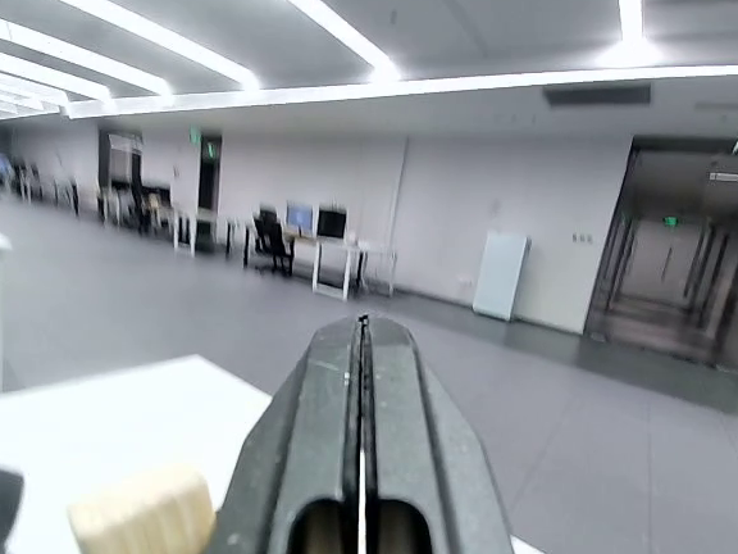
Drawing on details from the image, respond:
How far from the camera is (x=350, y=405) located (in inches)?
2.55

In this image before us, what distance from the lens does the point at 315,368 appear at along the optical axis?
0.237 ft

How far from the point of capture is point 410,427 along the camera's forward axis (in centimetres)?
6.1

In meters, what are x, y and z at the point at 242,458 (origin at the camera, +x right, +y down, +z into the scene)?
(-0.020, 0.028, 0.059)

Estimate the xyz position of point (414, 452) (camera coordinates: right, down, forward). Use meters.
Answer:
(0.007, 0.027, 0.058)

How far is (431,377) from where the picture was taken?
7.0 cm

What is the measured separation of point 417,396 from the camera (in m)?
0.066

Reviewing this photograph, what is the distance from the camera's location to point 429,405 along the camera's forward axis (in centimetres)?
6.5

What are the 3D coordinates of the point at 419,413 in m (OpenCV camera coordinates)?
(0.008, 0.023, 0.063)

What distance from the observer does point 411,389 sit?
2.66 inches

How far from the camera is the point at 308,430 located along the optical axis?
2.40 inches

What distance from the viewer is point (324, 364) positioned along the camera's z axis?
0.241 feet
